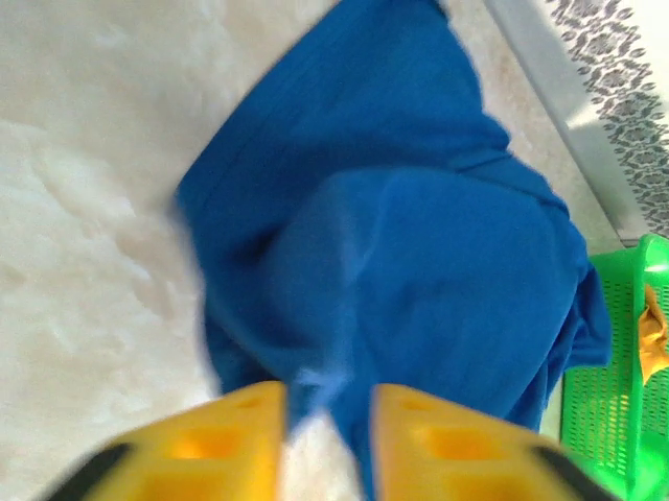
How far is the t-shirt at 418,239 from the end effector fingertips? roughly 21.3 cm
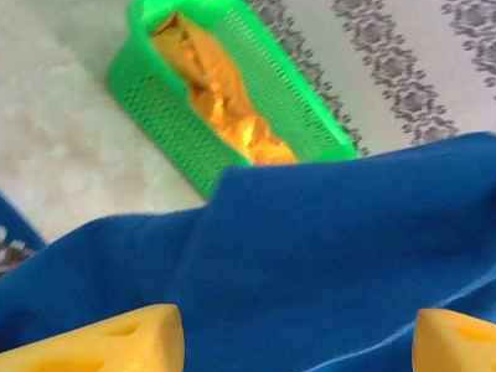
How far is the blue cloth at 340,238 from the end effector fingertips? roughly 4.4 cm
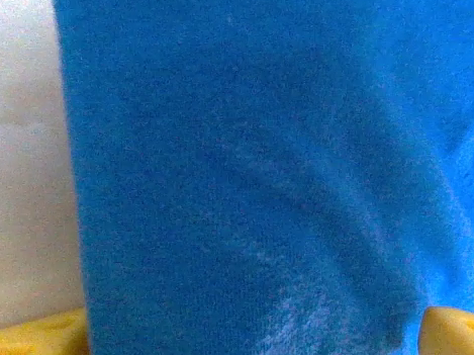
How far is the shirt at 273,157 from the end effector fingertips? roughly 4.1 cm
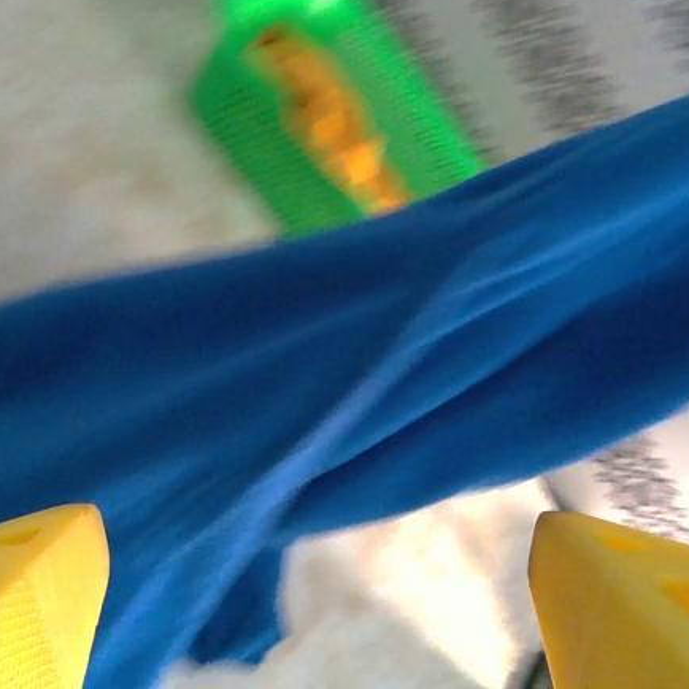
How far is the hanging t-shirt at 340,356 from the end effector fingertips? roughly 4.7 cm
